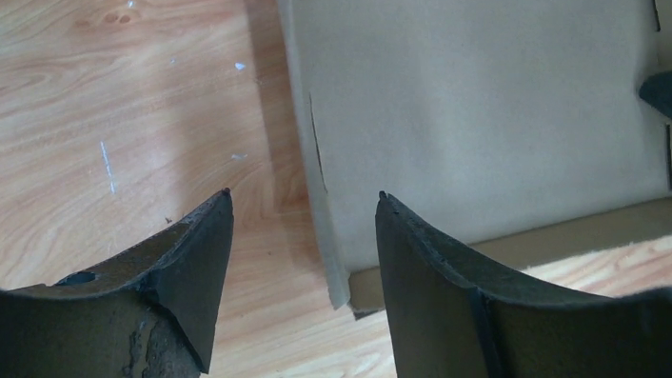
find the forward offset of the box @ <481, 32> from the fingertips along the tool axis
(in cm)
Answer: Roughly 9.3cm.
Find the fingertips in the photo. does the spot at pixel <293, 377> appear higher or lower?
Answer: Lower.
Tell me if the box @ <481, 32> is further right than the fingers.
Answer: yes
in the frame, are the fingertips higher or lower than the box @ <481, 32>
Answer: Lower.
